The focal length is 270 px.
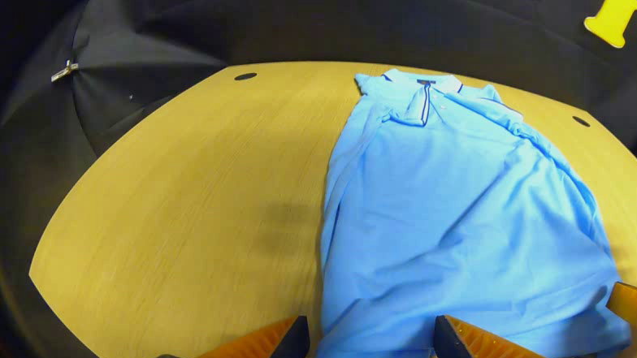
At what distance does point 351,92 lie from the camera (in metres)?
0.433

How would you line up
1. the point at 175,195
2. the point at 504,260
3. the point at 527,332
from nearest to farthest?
1. the point at 527,332
2. the point at 504,260
3. the point at 175,195

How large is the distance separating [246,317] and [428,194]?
0.186 meters

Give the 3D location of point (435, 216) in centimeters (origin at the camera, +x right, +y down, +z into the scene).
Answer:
(9.5, 3.4, 19.7)

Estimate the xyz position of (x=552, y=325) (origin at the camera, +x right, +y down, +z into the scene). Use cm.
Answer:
(16.1, 11.9, 10.2)

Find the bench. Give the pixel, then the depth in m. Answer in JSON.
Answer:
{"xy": [181, 176], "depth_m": 0.277}

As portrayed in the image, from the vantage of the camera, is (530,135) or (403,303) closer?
(403,303)

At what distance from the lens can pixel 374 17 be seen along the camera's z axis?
47.5cm

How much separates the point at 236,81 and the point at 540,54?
2.388 feet

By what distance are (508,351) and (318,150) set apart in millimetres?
266

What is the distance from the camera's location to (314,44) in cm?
57.4

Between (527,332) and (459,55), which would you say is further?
(459,55)

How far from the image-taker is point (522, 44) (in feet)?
1.322

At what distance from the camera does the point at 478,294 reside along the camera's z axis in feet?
0.443

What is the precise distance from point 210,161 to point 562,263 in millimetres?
376

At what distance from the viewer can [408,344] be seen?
4.55 inches

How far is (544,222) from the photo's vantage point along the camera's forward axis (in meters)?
0.172

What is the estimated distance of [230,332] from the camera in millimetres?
140
